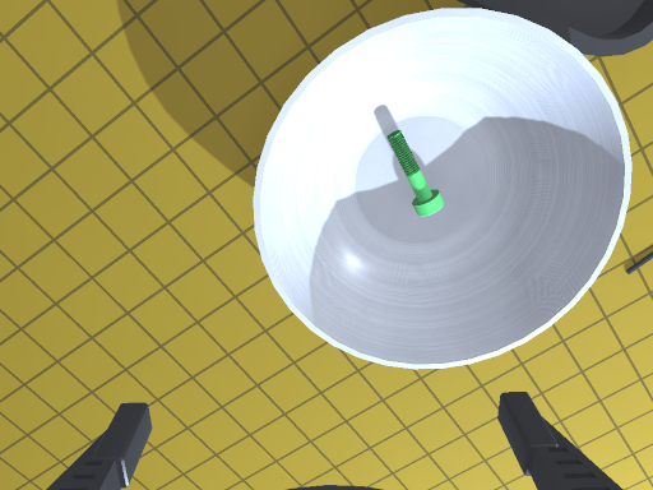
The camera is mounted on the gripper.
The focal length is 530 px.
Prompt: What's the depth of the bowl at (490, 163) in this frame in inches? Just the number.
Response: 10.9

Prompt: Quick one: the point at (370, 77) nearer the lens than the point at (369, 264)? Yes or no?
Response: yes

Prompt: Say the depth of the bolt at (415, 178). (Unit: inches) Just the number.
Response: 10.5

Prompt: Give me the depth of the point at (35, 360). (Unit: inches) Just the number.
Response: 12.7

